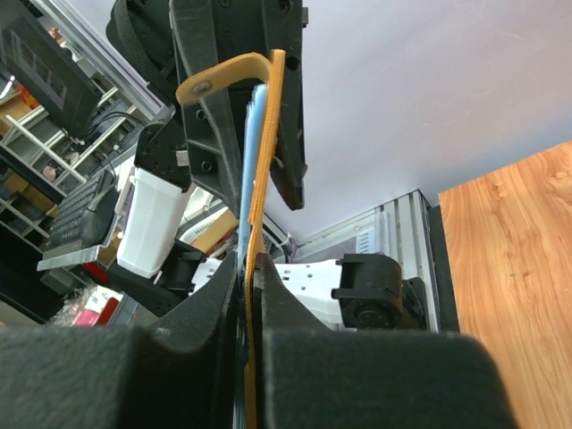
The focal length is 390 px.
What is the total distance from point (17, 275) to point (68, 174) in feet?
3.623

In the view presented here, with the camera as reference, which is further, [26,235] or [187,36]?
[26,235]

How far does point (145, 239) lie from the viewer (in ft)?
1.419

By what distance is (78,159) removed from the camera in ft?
12.951

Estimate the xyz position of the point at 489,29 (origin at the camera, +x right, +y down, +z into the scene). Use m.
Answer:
(0.277, -0.252, 0.533)

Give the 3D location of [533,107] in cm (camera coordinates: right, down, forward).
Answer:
(36.9, -16.0, 58.9)

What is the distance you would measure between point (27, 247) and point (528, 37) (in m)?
4.560

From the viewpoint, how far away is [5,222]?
387.4cm

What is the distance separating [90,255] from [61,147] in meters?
4.012

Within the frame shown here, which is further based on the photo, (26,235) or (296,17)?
(26,235)

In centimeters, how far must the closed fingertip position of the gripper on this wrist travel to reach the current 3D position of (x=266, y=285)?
4.4

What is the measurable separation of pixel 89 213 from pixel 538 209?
0.629 metres

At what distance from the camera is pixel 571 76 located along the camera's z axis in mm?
553

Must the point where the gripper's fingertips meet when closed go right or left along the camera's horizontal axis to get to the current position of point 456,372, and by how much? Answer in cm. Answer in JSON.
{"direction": "right", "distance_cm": 2.8}

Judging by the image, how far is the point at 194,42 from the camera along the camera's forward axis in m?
0.192

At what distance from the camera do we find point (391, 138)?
0.664 meters

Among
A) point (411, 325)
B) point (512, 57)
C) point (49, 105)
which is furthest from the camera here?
point (49, 105)

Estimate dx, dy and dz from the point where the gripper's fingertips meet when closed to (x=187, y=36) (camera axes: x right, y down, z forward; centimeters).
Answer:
(-3.7, -10.9, 4.3)

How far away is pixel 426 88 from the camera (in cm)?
59.8

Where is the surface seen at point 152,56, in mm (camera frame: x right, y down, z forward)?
(-101, -119, 282)

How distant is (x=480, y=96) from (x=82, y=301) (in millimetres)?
3649

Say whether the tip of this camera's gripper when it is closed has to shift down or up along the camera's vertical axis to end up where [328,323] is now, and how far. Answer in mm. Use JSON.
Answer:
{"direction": "down", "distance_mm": 106}

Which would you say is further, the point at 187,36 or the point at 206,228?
the point at 206,228

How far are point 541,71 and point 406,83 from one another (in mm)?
180

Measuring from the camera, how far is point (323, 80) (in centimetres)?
61.8

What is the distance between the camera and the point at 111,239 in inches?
21.07

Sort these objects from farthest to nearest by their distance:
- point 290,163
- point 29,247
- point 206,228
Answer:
point 29,247 > point 206,228 > point 290,163
